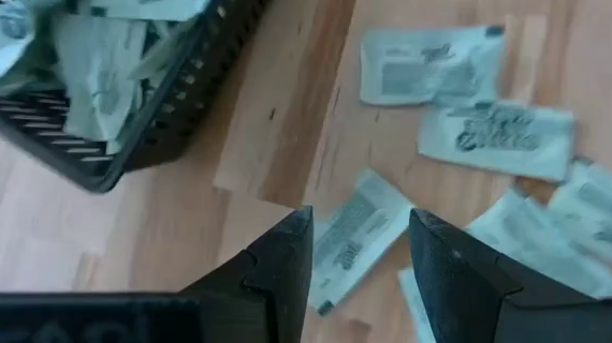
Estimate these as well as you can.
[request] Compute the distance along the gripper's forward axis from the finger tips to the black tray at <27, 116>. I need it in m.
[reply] 0.04 m
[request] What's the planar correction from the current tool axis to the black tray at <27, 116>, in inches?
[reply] left: 5 in; up: 1 in
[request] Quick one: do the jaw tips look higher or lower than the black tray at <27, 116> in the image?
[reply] lower
